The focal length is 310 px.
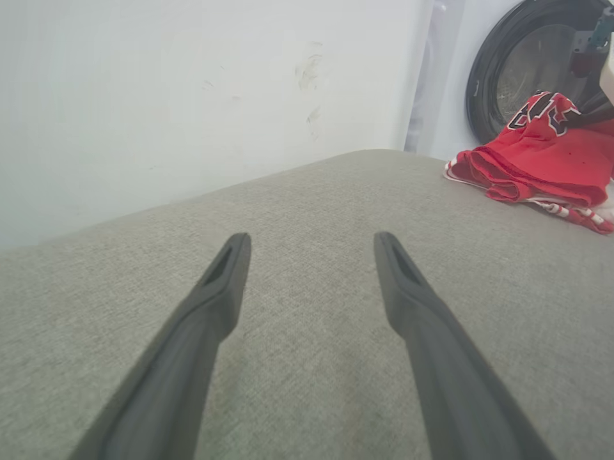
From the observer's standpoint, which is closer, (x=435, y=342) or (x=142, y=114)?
(x=435, y=342)

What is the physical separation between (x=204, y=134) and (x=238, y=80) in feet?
0.374

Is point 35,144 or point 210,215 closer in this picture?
point 210,215

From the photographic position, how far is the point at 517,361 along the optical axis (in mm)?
160

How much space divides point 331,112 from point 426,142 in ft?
1.386

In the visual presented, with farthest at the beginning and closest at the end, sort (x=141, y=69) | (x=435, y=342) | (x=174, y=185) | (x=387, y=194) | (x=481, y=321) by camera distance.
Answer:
(x=174, y=185) > (x=141, y=69) > (x=387, y=194) > (x=481, y=321) > (x=435, y=342)

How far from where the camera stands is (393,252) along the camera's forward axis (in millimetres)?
92

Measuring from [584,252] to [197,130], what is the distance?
1.780 feet

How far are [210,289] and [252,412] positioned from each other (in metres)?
0.078

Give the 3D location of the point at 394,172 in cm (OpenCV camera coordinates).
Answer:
(12.4, -8.1, 43.5)

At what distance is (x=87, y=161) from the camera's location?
1.403ft

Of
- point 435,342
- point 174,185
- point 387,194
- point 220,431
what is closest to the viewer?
point 435,342

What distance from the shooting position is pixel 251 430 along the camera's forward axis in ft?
0.409

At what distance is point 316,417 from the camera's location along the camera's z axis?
0.427 ft

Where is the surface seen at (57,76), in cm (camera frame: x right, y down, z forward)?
(-29.7, -18.3, 37.0)

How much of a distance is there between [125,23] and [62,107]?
13.4 cm

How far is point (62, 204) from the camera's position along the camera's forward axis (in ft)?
1.399

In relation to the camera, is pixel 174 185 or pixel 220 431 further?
pixel 174 185

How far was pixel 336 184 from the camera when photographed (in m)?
0.381

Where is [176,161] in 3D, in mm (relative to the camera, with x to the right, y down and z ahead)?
(-214, -112, 520)

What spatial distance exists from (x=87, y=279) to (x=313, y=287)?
0.145 metres

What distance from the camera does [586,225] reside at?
31.6 cm

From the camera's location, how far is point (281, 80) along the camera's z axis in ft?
2.020
